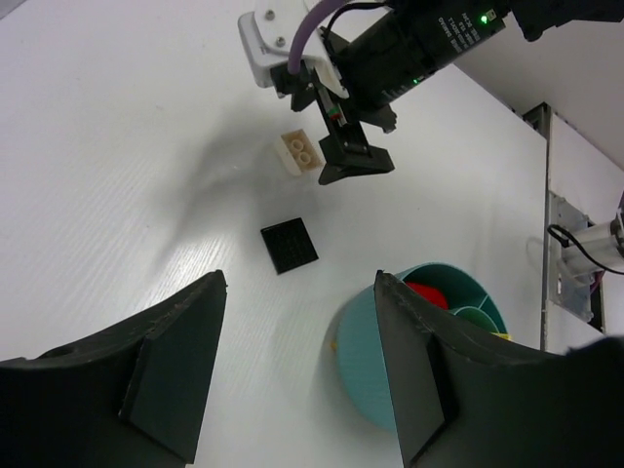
(1) Tell me how far into the scene the surface at column 275, row 442 sits, measured from the camera.
1: 192.6 cm
2: 58.2 cm
3: 32.0 cm
4: 105.9 cm
Solution: 3
(2) Tell me how far into the scene the surface at column 476, row 258 sits, measured from the camera.
1: 50.8 cm
2: 23.4 cm
3: 110.2 cm
Solution: 1
(3) Tell me how far into the scene the surface at column 185, row 111 sits, measured from the camera.
1: 65.6 cm
2: 192.3 cm
3: 38.3 cm
4: 112.3 cm
Solution: 3
(4) Tell me how far into the scene the surface at column 148, row 214 sits, measured from the camera.
1: 72.3 cm
2: 15.4 cm
3: 7.1 cm
4: 33.4 cm
Solution: 4
(5) Tell me how far into the scene the surface at column 435, row 121 sits, measured from the camera.
1: 98.9 cm
2: 56.5 cm
Solution: 2
